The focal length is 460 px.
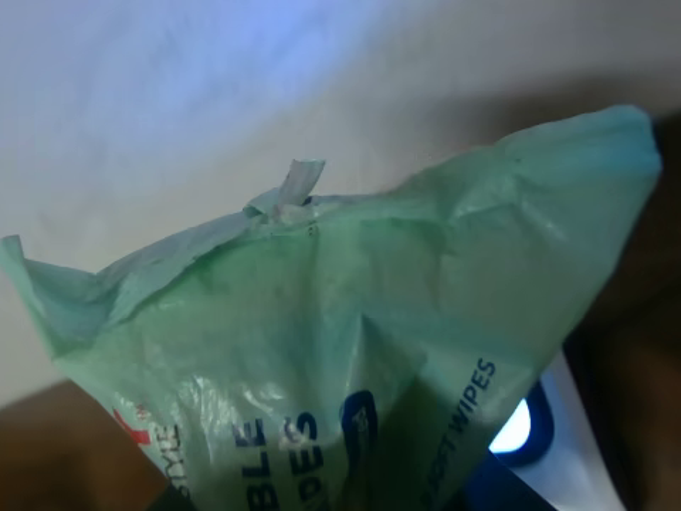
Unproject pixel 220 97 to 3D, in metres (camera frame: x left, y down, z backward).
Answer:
(0.046, -0.060, -0.173)

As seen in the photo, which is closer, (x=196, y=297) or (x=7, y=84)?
(x=196, y=297)

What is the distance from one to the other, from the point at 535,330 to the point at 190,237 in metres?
0.06

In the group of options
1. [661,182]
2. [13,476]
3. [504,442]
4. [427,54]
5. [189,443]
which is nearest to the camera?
[189,443]

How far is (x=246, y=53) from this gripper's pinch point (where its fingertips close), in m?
0.13

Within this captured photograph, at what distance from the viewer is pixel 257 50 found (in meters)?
0.16

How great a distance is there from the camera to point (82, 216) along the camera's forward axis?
0.765 ft

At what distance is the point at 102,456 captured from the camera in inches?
16.01

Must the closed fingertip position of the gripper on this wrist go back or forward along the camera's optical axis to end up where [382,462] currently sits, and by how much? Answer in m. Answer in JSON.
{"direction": "back", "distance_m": 0.027}

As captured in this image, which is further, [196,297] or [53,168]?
[53,168]

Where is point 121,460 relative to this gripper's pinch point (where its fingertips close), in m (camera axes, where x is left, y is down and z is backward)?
(0.184, 0.142, -0.290)

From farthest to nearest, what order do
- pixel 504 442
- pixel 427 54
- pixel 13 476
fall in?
pixel 13 476 > pixel 427 54 > pixel 504 442

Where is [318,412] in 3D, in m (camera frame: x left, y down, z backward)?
(0.003, 0.022, -0.064)

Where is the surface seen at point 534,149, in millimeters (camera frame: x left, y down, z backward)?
(-32, -18, -78)

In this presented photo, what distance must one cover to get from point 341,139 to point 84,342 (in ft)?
0.49

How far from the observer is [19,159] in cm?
19.3

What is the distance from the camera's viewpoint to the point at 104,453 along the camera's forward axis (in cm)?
40.7

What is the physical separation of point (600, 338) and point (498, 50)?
0.397 ft

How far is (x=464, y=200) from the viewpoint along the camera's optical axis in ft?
0.25

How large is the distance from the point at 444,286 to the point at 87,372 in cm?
5.5

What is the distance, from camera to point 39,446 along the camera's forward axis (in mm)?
496

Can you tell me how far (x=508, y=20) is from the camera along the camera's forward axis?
0.15 metres

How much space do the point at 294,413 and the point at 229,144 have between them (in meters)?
0.15

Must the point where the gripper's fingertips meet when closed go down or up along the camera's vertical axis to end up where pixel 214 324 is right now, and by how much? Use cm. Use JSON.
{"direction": "up", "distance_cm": 2.4}

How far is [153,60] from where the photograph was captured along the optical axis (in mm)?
157

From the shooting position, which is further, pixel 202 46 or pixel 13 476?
pixel 13 476

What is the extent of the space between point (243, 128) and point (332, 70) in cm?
4.6
